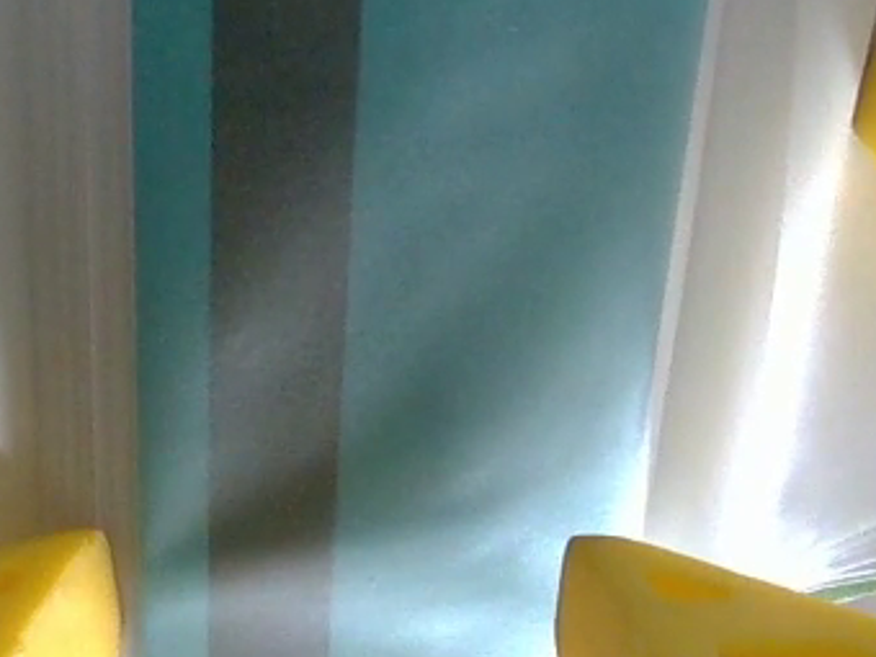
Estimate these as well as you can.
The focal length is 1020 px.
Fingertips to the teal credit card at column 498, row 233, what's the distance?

36 mm

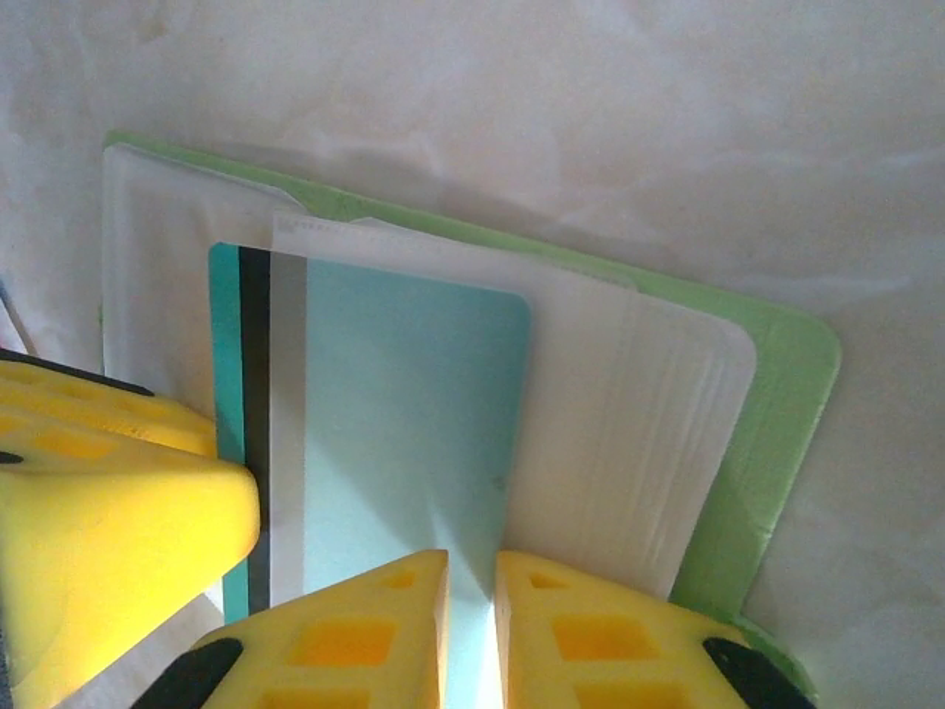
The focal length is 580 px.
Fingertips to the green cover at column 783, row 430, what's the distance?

52 mm

